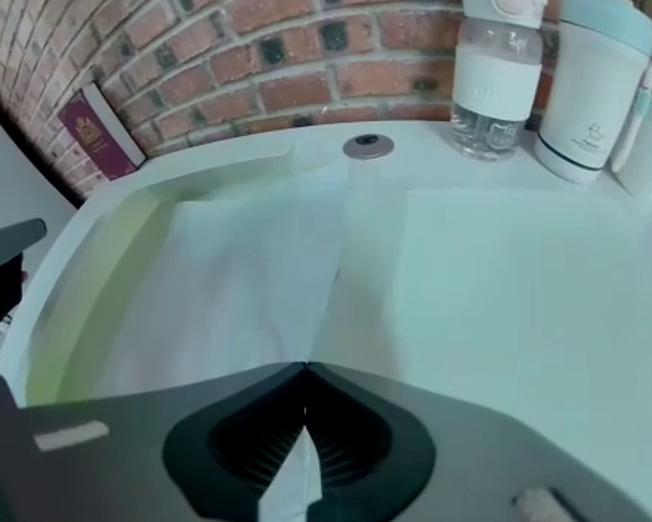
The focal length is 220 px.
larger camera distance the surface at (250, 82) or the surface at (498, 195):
surface at (250, 82)
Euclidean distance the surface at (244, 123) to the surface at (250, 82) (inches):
2.9
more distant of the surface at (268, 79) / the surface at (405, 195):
surface at (268, 79)
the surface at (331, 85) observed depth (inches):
9.8
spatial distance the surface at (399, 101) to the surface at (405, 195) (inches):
6.7
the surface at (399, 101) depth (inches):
9.9
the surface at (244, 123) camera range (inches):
12.5
